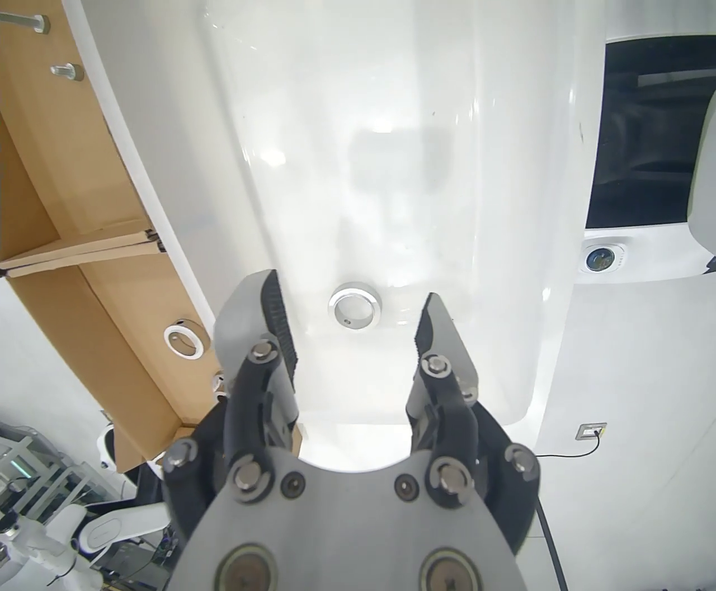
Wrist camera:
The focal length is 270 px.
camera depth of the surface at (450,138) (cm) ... 18
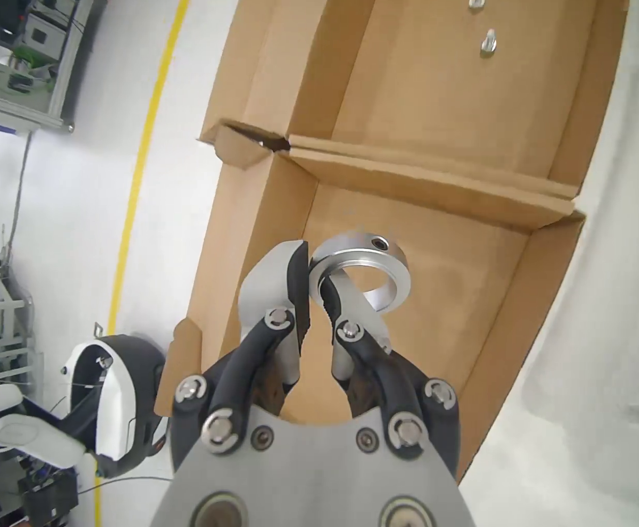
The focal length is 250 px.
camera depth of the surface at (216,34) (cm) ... 126
